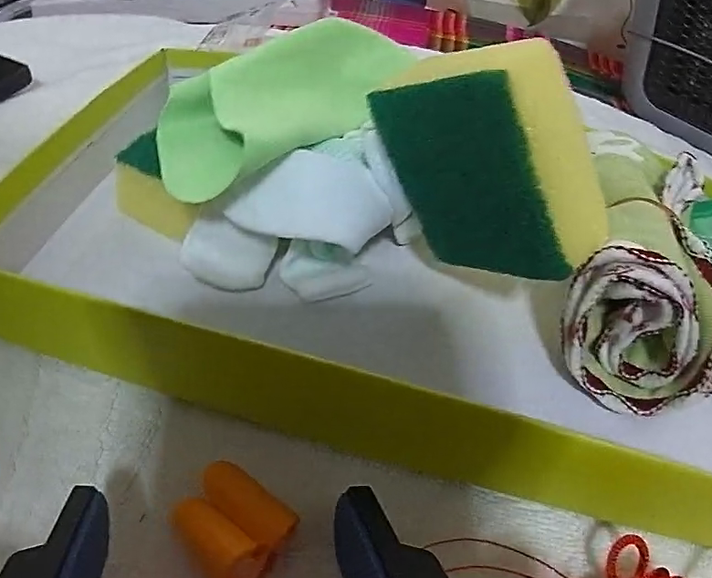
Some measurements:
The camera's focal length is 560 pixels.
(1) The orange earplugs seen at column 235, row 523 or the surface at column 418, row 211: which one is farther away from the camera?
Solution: the surface at column 418, row 211
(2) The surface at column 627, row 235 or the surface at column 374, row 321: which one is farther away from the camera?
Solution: the surface at column 374, row 321
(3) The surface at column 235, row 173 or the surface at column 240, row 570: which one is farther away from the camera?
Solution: the surface at column 235, row 173
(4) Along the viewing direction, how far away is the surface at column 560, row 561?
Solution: 4.8in
